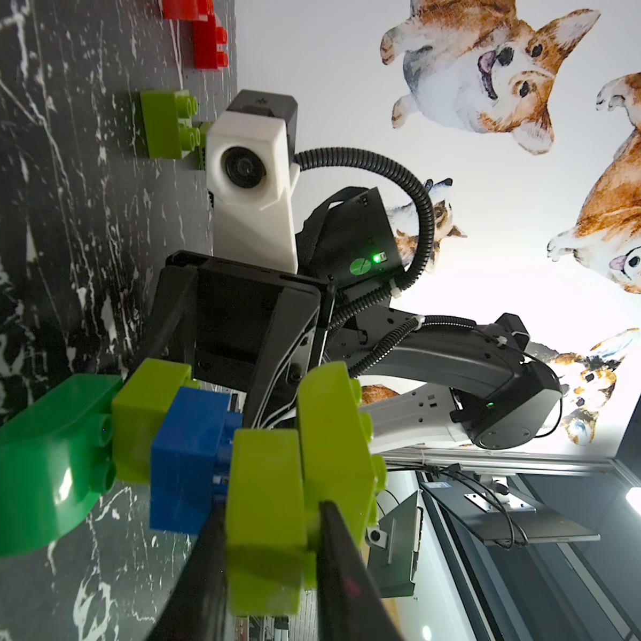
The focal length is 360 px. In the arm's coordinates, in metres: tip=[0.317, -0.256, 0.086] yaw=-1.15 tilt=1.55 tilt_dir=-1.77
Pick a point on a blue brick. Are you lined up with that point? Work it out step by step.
Blue brick: pixel (188, 455)
Where the gripper would land if it went straight down: (41, 509)
Offset right in the picture ≈ 0.015 m
Offset up in the picture ≈ -0.006 m (as if seen from straight overhead; perspective puts the point's pixel above the landing spot)
Picture right, in the arm's axes = (cos(yaw), sin(yaw)) = (cos(-1.15), sin(-1.15)) = (0.408, -0.913)
Picture up, in the arm's axes = (-sin(yaw), cos(yaw)) = (0.913, 0.408)
Move = offset right × picture right + offset up × picture up = 0.015 × (0.408, -0.913) + (-0.006) × (0.913, 0.408) = (0.001, -0.016) m
Goal = tip + move = (0.317, -0.256) + (0.001, -0.016) = (0.318, -0.272) m
Length of the move = √(0.001² + (-0.016)²) = 0.016 m
Lined up (within 0.02 m)? 0.016 < 0.02, so yes
